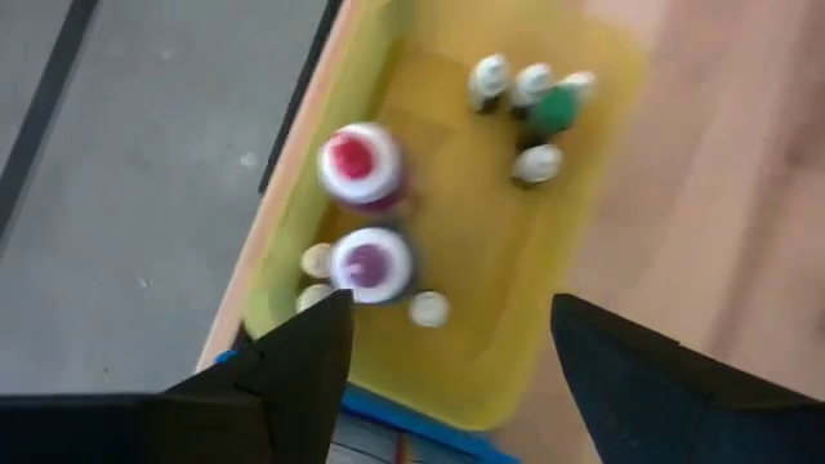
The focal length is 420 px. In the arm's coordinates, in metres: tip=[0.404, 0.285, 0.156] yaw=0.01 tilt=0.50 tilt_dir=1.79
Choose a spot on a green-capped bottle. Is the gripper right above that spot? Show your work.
Green-capped bottle: pixel (556, 110)
Where the gripper would land: (461, 300)
Gap right in the image: about 0.044 m
Gap up in the image: about 0.084 m
Image right, in the arm's axes = (cos(yaw), sin(yaw)) = (cos(0.01), sin(0.01)) = (1.000, 0.010)
Image up, in the arm's axes = (-sin(yaw), cos(yaw)) = (-0.010, 1.000)
Move = gap right * image right + gap up * image up = 0.044 * (1.000, 0.010) + 0.084 * (-0.010, 1.000) = (0.043, 0.084) m
New position = tip + move = (0.404, 0.285) + (0.043, 0.084) = (0.447, 0.369) m
Distance to move = sqrt(0.043^2 + 0.084^2) = 0.094 m
Lined up (within 0.02 m)? 0.094 >= 0.02, so no
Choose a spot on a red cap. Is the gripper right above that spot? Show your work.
Red cap: pixel (355, 157)
Where the gripper would land: (461, 300)
Gap right in the image: about -0.034 m
Gap up in the image: about 0.050 m
Image right, in the arm's axes = (cos(yaw), sin(yaw)) = (cos(0.01), sin(0.01)) = (1.000, 0.010)
Image up, in the arm's axes = (-sin(yaw), cos(yaw)) = (-0.010, 1.000)
Move = gap right * image right + gap up * image up = -0.034 * (1.000, 0.010) + 0.050 * (-0.010, 1.000) = (-0.035, 0.050) m
New position = tip + move = (0.404, 0.285) + (-0.035, 0.050) = (0.369, 0.335) m
Distance to move = sqrt((-0.035)^2 + 0.050^2) = 0.061 m
Lined up (within 0.02 m)? 0.061 >= 0.02, so no
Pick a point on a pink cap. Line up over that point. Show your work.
Pink cap: pixel (370, 263)
Where the gripper would land: (461, 300)
Gap right in the image: about -0.030 m
Gap up in the image: about 0.014 m
Image right, in the arm's axes = (cos(yaw), sin(yaw)) = (cos(0.01), sin(0.01)) = (1.000, 0.010)
Image up, in the arm's axes = (-sin(yaw), cos(yaw)) = (-0.010, 1.000)
Move = gap right * image right + gap up * image up = -0.030 * (1.000, 0.010) + 0.014 * (-0.010, 1.000) = (-0.030, 0.014) m
New position = tip + move = (0.404, 0.285) + (-0.030, 0.014) = (0.374, 0.299) m
Distance to move = sqrt((-0.030)^2 + 0.014^2) = 0.033 m
Lined up before moving (within 0.02 m)? 0.033 >= 0.02, so no
